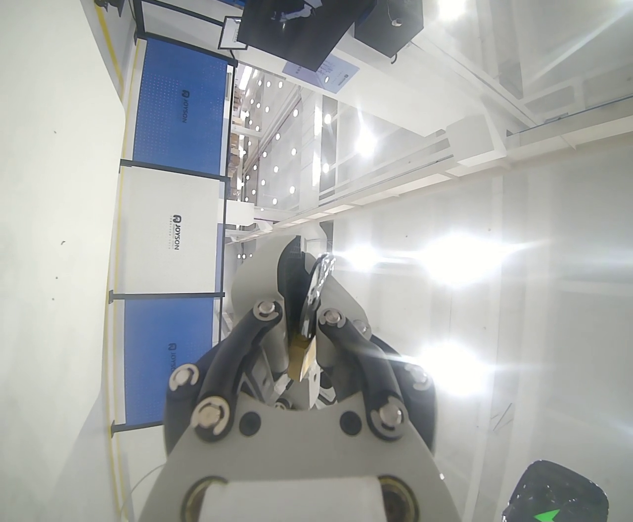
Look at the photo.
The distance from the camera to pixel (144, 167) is 252 cm.
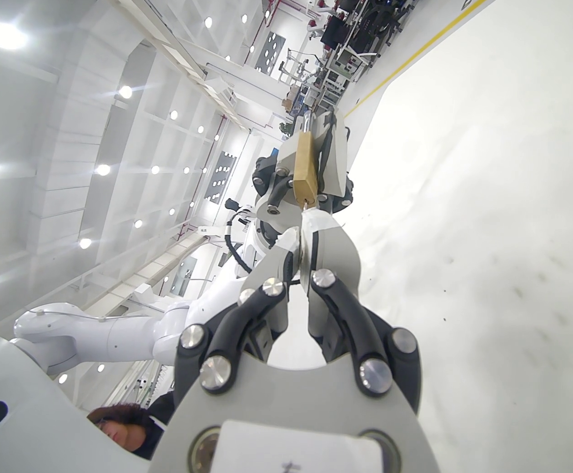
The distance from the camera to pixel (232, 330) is 8 cm.
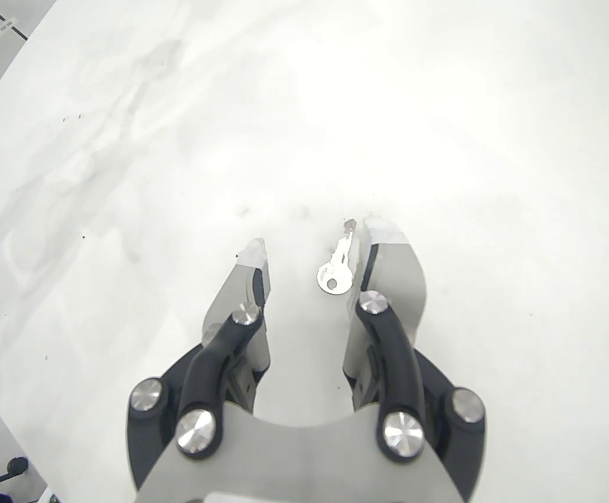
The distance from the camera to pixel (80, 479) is 17 cm.
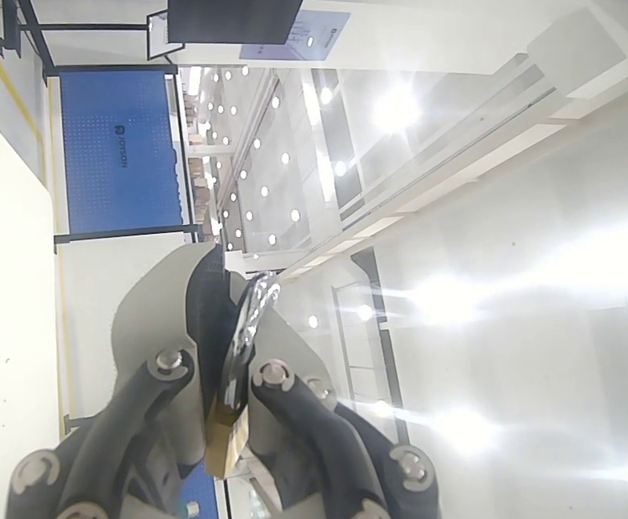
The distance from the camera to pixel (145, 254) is 295 cm.
